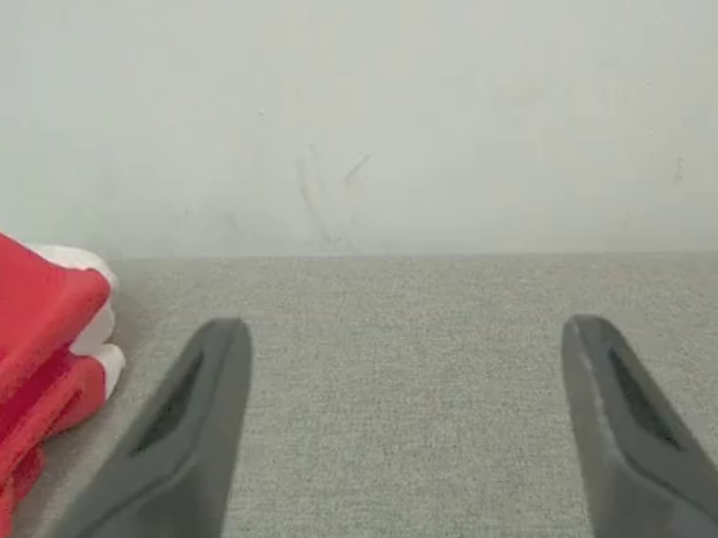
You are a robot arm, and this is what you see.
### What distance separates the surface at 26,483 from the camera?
31.0 centimetres

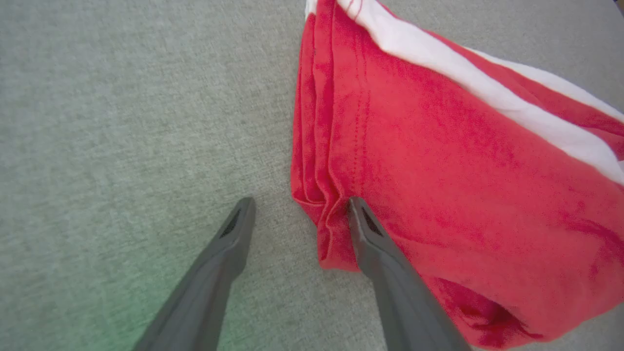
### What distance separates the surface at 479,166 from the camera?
12.6 centimetres

